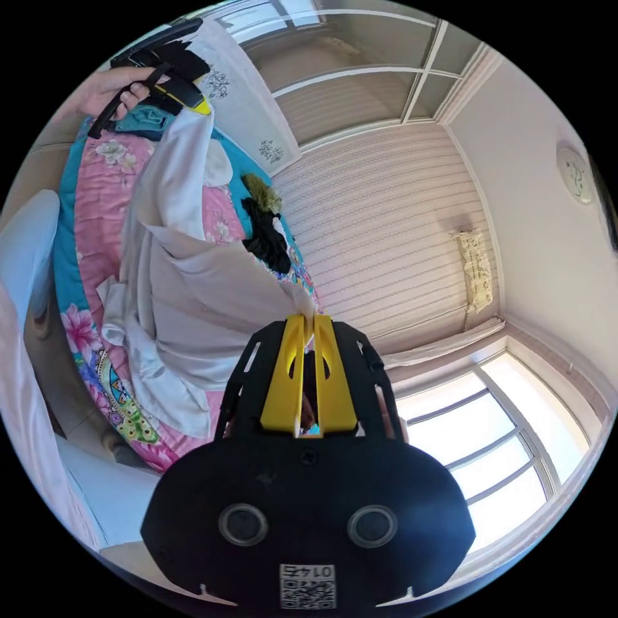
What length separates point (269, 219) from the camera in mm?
1555

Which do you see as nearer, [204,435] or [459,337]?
[204,435]

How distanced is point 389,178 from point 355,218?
800mm

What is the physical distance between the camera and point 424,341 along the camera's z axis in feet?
8.204

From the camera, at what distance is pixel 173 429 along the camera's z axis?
15.40 inches

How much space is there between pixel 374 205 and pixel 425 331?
202.0 cm

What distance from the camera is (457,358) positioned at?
1904 mm

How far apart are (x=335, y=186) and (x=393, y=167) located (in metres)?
0.922

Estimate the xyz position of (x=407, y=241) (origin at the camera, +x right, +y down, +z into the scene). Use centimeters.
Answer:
(138.9, -104.3, 216.0)

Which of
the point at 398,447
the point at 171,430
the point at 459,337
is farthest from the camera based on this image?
the point at 459,337

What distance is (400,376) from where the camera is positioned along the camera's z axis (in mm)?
2193

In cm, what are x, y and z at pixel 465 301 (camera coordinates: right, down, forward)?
(249.5, -24.1, 220.9)

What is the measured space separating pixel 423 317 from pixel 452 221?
1.535 meters

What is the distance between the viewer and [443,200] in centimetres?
183.9

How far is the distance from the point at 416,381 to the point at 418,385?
8.3 centimetres

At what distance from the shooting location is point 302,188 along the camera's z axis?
7.099 feet

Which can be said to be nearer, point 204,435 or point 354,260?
point 204,435

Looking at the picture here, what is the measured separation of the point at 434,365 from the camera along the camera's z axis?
6.714ft

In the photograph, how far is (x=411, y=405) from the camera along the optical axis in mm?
2003

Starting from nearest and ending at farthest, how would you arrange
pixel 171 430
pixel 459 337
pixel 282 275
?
pixel 171 430, pixel 282 275, pixel 459 337

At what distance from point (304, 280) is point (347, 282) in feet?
2.228

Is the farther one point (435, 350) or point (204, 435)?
point (435, 350)

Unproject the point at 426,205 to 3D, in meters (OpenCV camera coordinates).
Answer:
(1.676, -1.569, 1.935)
